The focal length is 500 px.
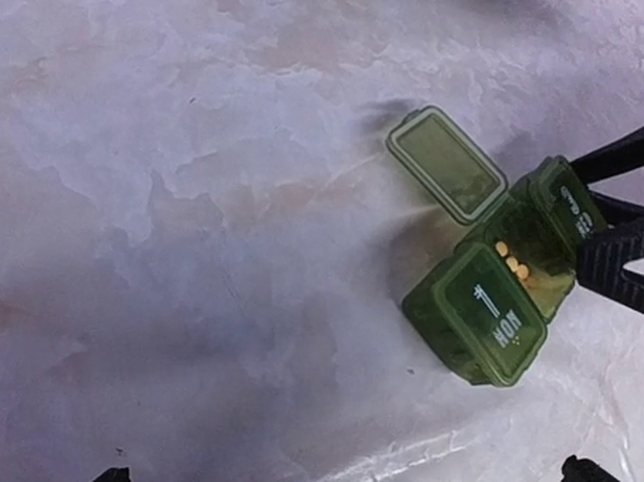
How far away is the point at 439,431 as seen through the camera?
15.1cm

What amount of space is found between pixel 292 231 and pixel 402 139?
47 mm

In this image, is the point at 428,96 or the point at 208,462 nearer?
the point at 208,462

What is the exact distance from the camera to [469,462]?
0.496 ft

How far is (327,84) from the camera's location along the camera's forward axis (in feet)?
0.563

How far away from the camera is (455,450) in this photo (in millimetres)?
150

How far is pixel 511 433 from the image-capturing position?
0.527ft

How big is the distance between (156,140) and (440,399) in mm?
120

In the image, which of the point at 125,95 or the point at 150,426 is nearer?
the point at 150,426

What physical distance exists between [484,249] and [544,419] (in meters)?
0.076

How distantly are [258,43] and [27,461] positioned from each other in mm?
150

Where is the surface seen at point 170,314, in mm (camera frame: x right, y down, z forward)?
(-41, 20, 131)

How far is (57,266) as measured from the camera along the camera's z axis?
122 millimetres

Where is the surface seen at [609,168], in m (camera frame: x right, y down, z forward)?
(0.111, -0.029, 0.171)

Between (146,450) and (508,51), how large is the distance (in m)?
0.225

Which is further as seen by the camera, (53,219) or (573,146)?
(573,146)

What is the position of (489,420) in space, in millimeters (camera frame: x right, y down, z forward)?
(57, 62, 158)

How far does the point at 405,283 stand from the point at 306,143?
56 millimetres

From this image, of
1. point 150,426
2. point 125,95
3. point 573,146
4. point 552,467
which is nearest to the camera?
point 150,426

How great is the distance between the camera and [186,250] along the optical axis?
13.8 centimetres

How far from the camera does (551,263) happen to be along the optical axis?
16.9 centimetres

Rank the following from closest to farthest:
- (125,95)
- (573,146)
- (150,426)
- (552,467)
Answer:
1. (150,426)
2. (125,95)
3. (552,467)
4. (573,146)

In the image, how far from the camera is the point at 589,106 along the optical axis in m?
0.235
